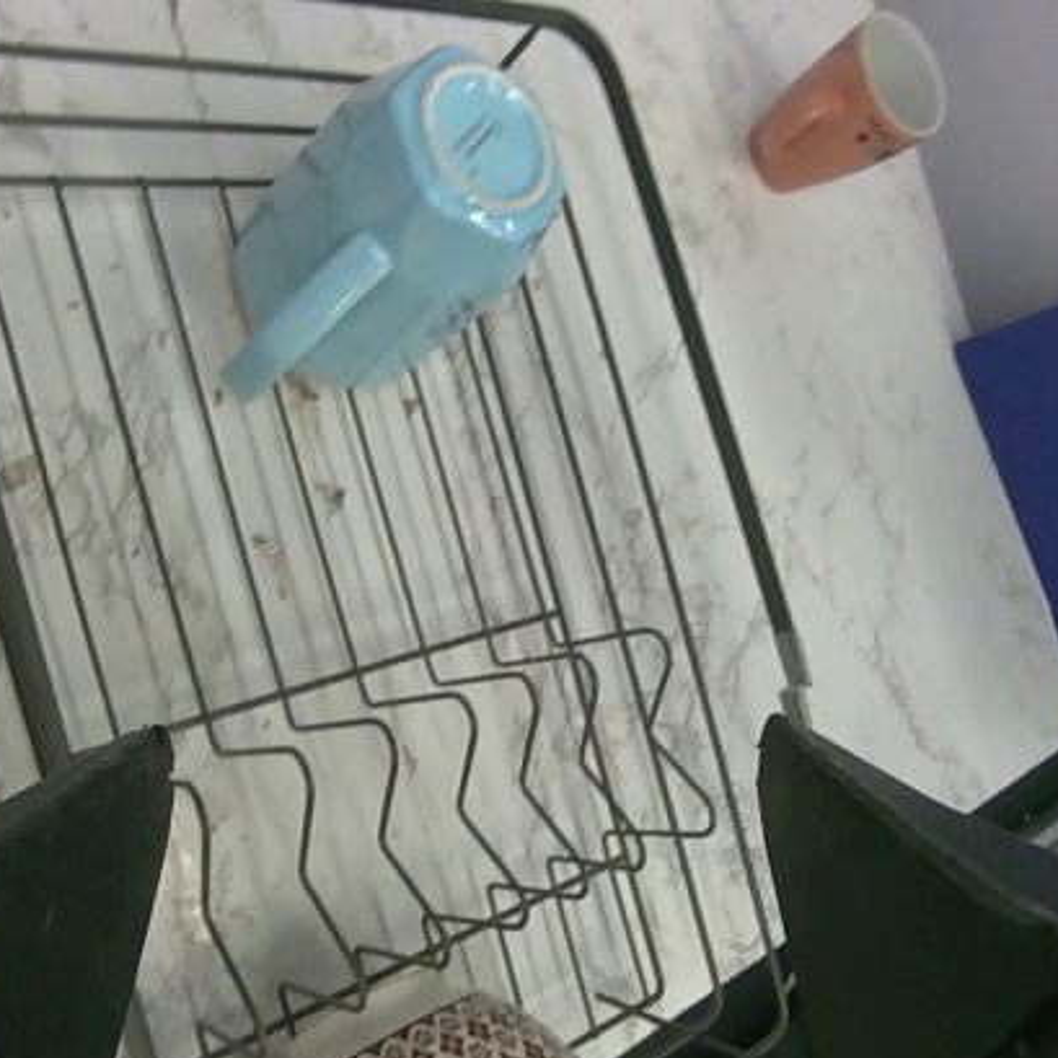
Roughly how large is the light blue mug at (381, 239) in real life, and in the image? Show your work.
Physical size ≈ 13.3 cm
Endpoints: (232, 389), (528, 93)
Apparent size = sqrt((528 - 232)^2 + (389 - 93)^2) = 419 px
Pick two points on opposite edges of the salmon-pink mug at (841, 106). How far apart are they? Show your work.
Physical size ≈ 6.1 cm
Endpoints: (815, 66), (879, 162)
Apparent size = sqrt((879 - 815)^2 + (162 - 66)^2) = 115 px
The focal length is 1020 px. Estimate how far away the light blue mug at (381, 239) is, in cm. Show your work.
Distance from the camera = focal length * physical size / apparent size = 1020 * 13.3 / 419 = 32.4 cm
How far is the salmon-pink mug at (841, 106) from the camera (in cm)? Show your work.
Distance from the camera = focal length * physical size / apparent size = 1020 * 6.1 / 115 = 54.1 cm
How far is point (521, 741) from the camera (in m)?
0.441
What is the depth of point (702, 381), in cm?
37.4
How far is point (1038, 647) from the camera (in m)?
0.679
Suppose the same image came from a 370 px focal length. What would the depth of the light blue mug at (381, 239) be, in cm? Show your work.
Distance from the camera = focal length * physical size / apparent size = 370 * 13.3 / 419 = 11.7 cm
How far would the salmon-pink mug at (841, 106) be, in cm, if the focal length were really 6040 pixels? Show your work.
Distance from the camera = focal length * physical size / apparent size = 6040 * 6.1 / 115 = 320.4 cm
